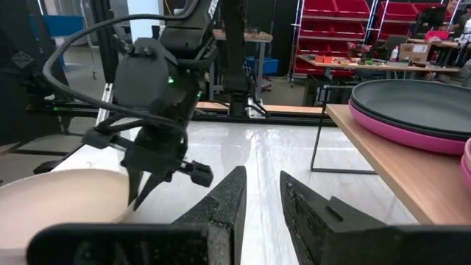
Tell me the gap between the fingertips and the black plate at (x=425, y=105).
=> Looks like 384 millimeters.
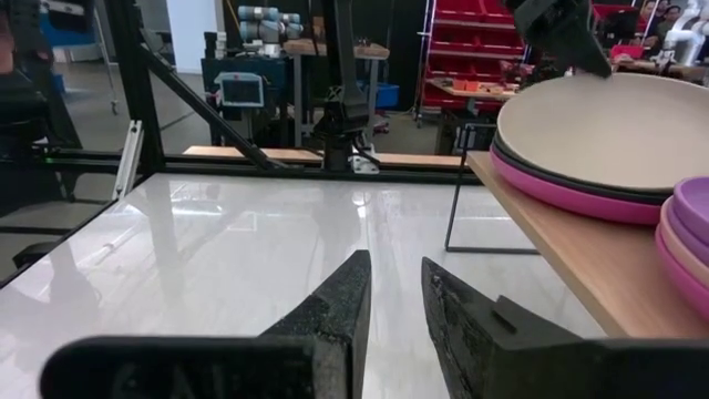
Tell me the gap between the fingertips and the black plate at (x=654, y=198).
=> Looks like 257 millimeters.
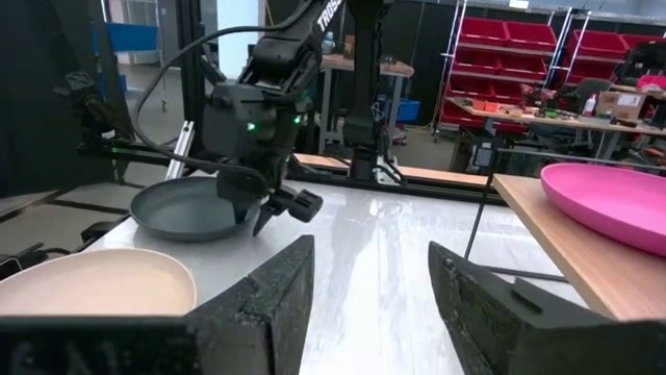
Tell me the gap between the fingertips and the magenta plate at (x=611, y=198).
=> Looks like 416 millimeters.
